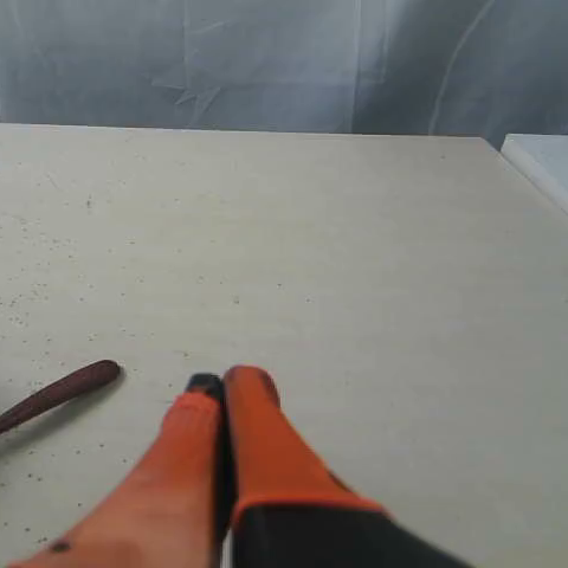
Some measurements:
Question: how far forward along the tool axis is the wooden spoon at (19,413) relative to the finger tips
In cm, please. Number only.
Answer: 16.9

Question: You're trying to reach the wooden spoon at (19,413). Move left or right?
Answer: left

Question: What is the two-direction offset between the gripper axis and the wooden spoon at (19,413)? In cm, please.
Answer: left 10.7, then down 11.4

